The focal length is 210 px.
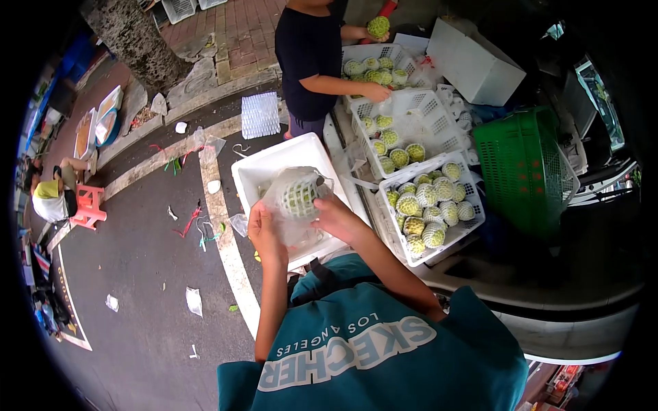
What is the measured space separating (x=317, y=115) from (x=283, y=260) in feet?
2.430

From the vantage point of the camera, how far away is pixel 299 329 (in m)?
0.296

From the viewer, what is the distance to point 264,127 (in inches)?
55.47

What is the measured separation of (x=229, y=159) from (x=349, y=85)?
107.1cm

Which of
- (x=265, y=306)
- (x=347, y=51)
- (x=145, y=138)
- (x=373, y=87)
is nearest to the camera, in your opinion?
(x=265, y=306)

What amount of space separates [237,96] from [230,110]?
0.400ft

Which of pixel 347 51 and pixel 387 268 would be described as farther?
pixel 347 51

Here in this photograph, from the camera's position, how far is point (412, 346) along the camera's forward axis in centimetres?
18.9

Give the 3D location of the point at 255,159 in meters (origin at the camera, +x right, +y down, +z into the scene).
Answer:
(-0.298, -0.186, 0.803)

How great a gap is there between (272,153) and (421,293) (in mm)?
724

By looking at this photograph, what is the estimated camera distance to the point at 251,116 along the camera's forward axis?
1406mm

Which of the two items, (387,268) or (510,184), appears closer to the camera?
(387,268)

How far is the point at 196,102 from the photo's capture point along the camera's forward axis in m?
1.245

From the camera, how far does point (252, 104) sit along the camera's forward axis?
141.7 cm

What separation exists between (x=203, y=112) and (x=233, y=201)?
79.3 cm

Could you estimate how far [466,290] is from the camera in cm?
22.5

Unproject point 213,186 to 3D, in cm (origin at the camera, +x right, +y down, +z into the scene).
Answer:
(-79.4, -12.9, 128.5)

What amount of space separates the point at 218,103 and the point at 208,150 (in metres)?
0.386

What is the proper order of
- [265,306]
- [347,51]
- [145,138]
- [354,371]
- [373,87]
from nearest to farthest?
1. [354,371]
2. [265,306]
3. [373,87]
4. [347,51]
5. [145,138]

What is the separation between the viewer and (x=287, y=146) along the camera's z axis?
2.704 feet

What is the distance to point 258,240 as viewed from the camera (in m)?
0.335

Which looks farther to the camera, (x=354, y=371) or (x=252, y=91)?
(x=252, y=91)

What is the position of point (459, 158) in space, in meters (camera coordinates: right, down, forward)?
(0.603, -0.215, 0.819)
